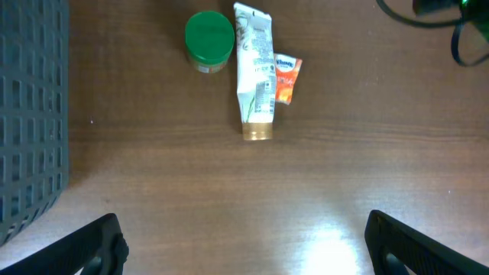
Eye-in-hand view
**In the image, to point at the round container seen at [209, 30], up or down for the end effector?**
Up

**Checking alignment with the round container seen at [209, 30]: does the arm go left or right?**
Left

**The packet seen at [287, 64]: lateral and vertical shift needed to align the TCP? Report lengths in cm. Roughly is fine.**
7 cm right / 0 cm up

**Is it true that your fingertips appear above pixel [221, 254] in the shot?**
Yes

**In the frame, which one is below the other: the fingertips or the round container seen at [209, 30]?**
The fingertips

